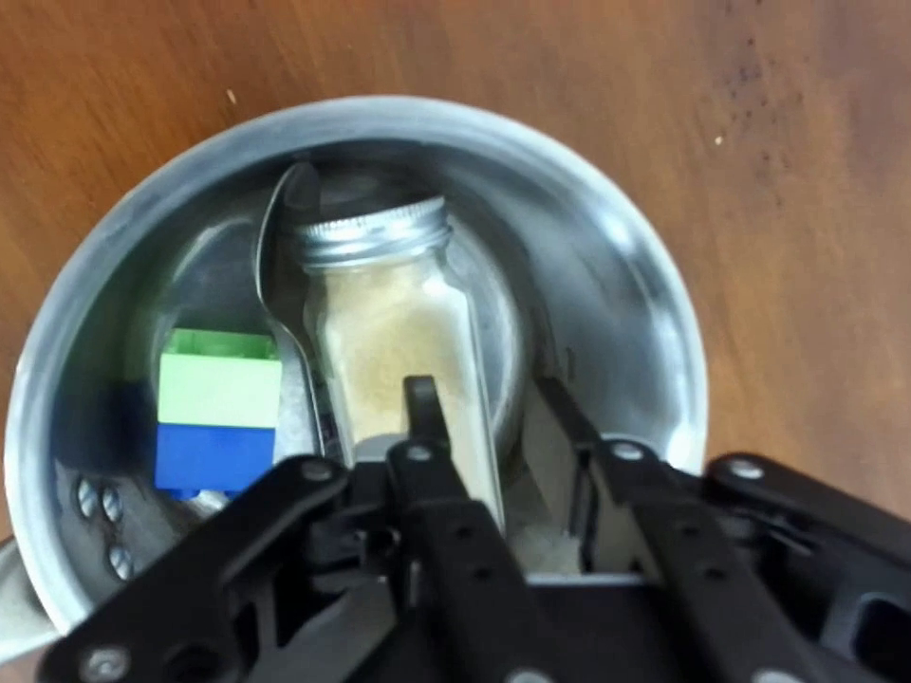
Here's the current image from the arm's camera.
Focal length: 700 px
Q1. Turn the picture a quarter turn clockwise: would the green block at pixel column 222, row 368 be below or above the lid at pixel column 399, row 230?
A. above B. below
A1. A.

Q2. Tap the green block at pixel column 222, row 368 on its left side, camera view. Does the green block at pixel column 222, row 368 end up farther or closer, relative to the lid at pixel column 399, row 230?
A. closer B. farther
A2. A.

